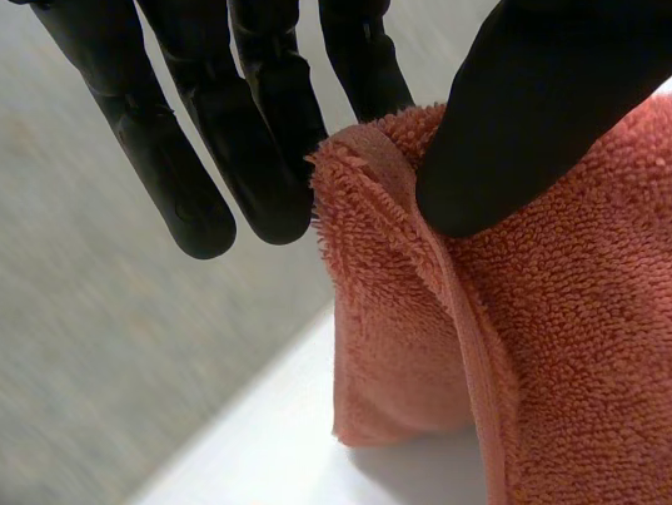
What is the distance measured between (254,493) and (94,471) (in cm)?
28.3

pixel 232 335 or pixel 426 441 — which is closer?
pixel 426 441

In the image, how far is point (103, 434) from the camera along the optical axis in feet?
1.984

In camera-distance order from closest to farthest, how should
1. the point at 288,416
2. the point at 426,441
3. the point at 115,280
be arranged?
the point at 426,441, the point at 288,416, the point at 115,280

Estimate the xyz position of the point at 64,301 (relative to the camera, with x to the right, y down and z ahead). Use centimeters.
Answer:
(-32.0, 5.8, 57.6)

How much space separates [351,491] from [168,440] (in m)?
0.360

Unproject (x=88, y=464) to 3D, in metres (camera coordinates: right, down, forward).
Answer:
(-0.305, 0.261, 0.603)

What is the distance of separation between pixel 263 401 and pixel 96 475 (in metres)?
0.233

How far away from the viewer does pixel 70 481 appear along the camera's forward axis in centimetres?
59.8

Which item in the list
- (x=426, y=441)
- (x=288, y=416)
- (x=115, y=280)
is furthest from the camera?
(x=115, y=280)

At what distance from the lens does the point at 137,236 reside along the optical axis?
1.947ft

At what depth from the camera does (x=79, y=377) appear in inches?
23.21

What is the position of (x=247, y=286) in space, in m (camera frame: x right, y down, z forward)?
(-0.115, 0.044, 0.641)

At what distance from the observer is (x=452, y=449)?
321mm

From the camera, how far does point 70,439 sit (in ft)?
1.947

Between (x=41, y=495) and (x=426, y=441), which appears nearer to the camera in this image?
(x=426, y=441)

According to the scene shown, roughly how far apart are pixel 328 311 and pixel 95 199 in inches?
12.68

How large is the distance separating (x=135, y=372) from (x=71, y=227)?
0.630 ft

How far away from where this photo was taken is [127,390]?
608 mm

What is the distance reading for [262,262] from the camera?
64.3 centimetres

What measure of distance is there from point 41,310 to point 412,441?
0.459 m

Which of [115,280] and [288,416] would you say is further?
[115,280]

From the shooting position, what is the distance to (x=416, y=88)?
683 mm
